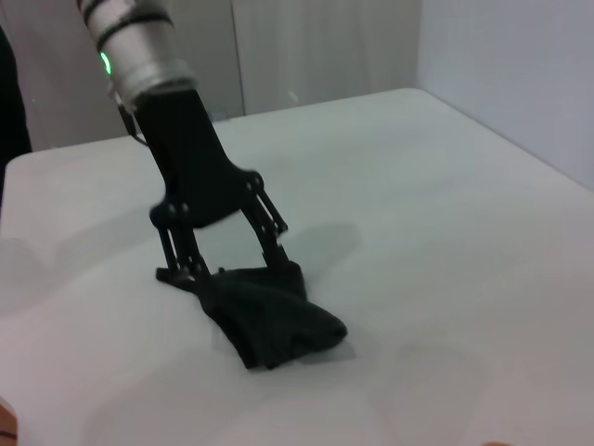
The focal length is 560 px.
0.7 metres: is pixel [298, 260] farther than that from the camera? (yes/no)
no
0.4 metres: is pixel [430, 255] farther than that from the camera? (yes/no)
yes
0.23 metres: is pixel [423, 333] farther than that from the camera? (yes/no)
yes
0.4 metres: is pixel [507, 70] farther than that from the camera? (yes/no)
yes
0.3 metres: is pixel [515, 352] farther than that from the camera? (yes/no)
yes
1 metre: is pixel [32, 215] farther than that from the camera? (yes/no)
no
